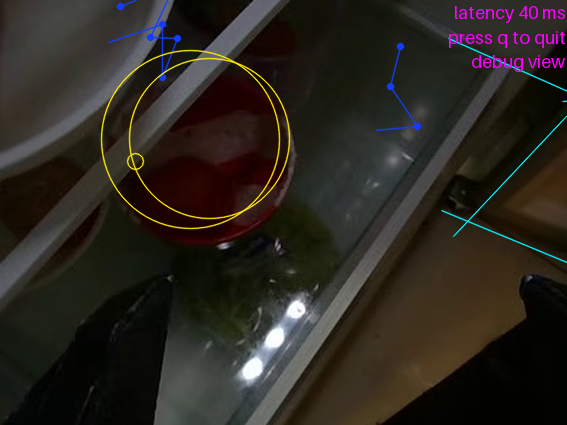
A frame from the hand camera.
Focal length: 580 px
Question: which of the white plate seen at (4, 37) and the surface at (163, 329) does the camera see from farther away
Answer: the white plate seen at (4, 37)

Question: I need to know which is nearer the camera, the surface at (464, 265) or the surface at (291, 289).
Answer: the surface at (291, 289)

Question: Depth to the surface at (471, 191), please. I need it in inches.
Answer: ~32.7 inches

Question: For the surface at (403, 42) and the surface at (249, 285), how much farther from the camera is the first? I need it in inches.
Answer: ~3.0 inches

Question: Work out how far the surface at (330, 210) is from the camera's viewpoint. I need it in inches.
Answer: ~19.2 inches

